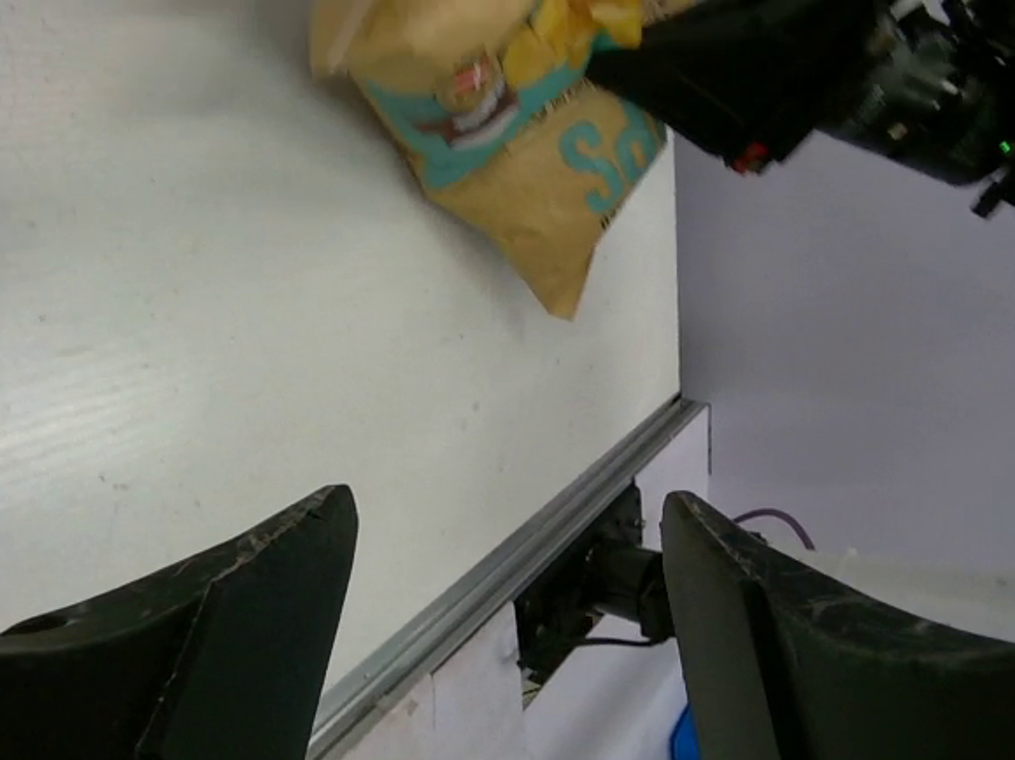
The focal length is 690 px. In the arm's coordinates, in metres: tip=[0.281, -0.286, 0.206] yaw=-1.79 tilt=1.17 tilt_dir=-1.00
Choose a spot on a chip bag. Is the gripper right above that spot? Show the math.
Chip bag: at (530, 153)
Spot straight below the gripper: (76, 427)
Error right in the image: about 0.191 m
Error up in the image: about 0.118 m
Image right, in the arm's axes = (cos(yaw), sin(yaw)) = (cos(-1.79), sin(-1.79)) = (-0.217, -0.976)
Image up, in the arm's axes = (-sin(yaw), cos(yaw)) = (0.976, -0.217)
Move = error right * image right + error up * image up = 0.191 * (-0.217, -0.976) + 0.118 * (0.976, -0.217) = (0.074, -0.212) m
New position = tip + move = (0.281, -0.286) + (0.074, -0.212) = (0.355, -0.498) m
Distance to move = sqrt(0.074^2 + (-0.212)^2) = 0.225 m
Lined up (within 0.02 m)? 0.225 >= 0.02, so no
